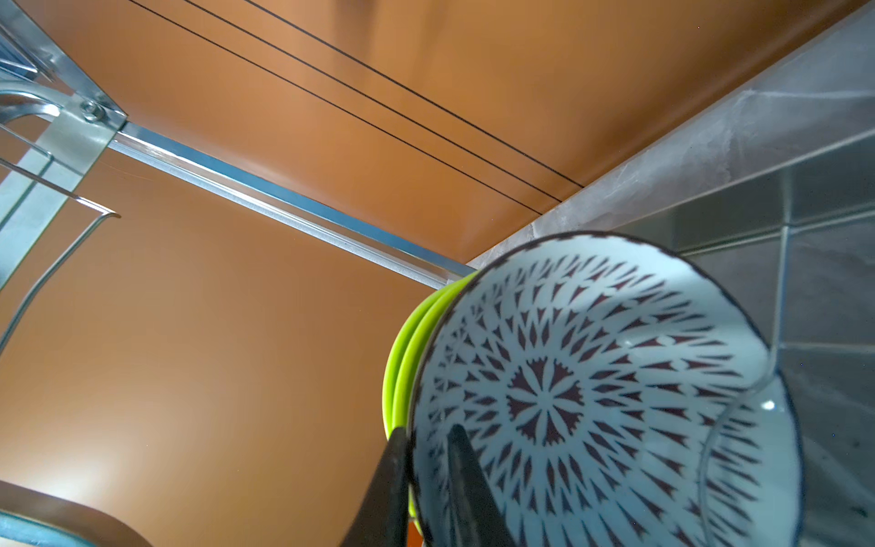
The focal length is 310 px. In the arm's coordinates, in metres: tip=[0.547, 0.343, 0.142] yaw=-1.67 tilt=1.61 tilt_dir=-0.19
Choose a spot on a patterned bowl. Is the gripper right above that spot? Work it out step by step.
Patterned bowl: pixel (594, 352)
Going straight down, the gripper lands at: (617, 515)
Gap right in the image ≈ 0.036 m (measured in the arm's xy plane; from this camera angle, the point appears left of the landing spot)
Gap up in the image ≈ 0.033 m
Image right, in the arm's axes = (cos(yaw), sin(yaw)) = (cos(-1.67), sin(-1.67)) = (-0.099, -0.995)
Image up, in the arm's axes = (-sin(yaw), cos(yaw)) = (0.995, -0.099)
Move = gap right × image right + gap up × image up = 0.036 × (-0.099, -0.995) + 0.033 × (0.995, -0.099) = (0.029, -0.039) m
New position = tip + move = (0.547, 0.343) + (0.029, -0.039) = (0.576, 0.304) m
Distance to move = √(0.029² + (-0.039)²) = 0.049 m
Lined up (within 0.02 m)? 0.049 ≥ 0.02, so no
